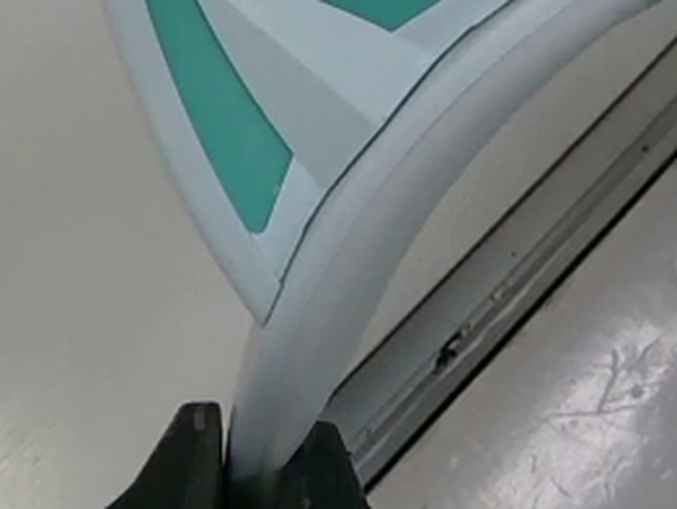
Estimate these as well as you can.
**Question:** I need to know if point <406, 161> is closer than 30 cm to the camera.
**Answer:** yes

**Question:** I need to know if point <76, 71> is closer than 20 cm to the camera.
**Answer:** no

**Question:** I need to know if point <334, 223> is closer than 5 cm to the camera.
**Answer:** no

